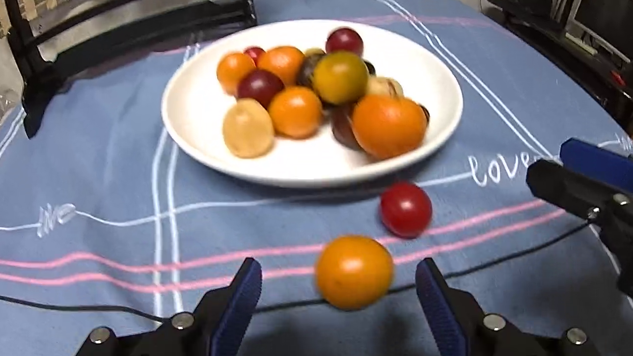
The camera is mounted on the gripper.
> Relative to the pale round fruit at <248, 133>, where is the white plate at <196, 104> along the camera's left/right, up/down and forward/back axes?
Left by 64 mm, up by 36 mm and forward by 45 mm
> Assess: is the pale round fruit at <248, 133> narrow enough for a finger spread of 64 mm? Write 1 for yes and 0 for no.
1
